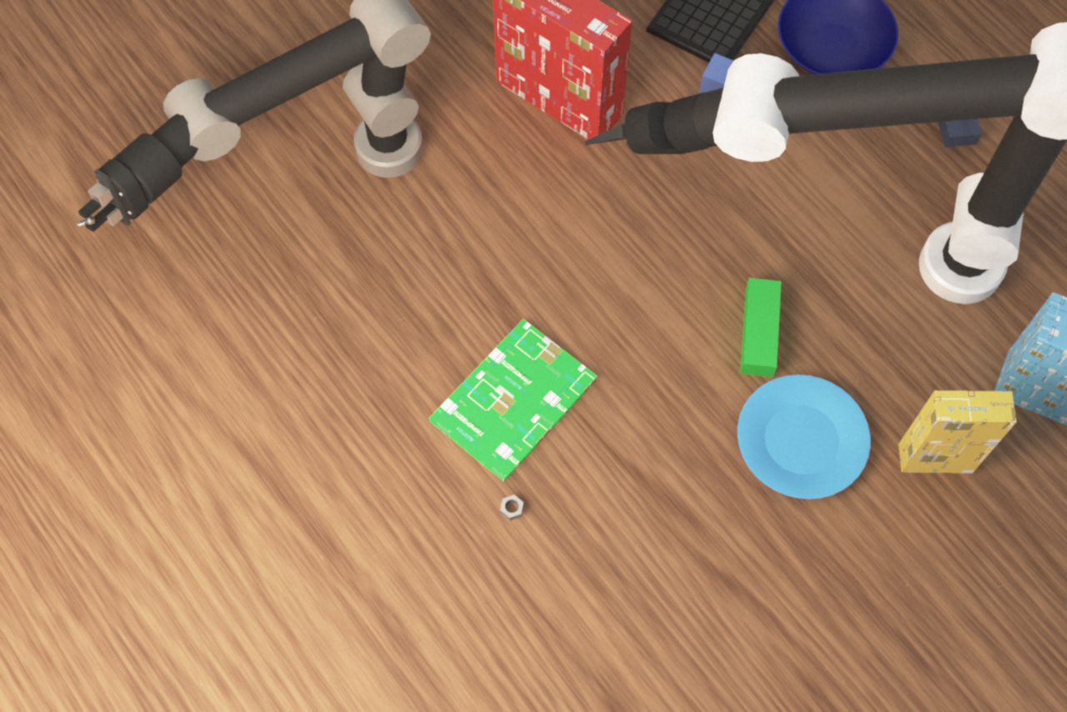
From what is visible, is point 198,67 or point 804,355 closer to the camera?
point 804,355

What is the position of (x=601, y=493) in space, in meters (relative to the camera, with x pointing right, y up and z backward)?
(0.083, -0.168, -1.700)

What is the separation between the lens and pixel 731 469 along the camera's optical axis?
1.712m

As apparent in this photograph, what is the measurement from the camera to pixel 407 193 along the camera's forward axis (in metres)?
1.875

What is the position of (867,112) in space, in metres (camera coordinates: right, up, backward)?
(0.362, 0.264, -1.501)

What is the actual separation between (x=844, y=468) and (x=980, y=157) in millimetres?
509

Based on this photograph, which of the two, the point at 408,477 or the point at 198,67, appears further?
the point at 198,67

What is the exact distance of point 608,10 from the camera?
1740 millimetres

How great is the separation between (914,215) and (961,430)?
0.393 m

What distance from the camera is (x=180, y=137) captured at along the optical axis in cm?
170.2

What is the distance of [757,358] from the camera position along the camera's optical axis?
173.9cm

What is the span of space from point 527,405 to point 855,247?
0.494 m

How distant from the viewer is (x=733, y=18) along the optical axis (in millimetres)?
1973

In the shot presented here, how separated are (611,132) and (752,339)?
0.317 metres

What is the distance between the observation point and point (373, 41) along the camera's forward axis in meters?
1.650

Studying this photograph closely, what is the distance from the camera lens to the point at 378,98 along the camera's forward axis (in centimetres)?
174.9

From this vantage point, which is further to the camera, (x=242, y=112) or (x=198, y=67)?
(x=198, y=67)
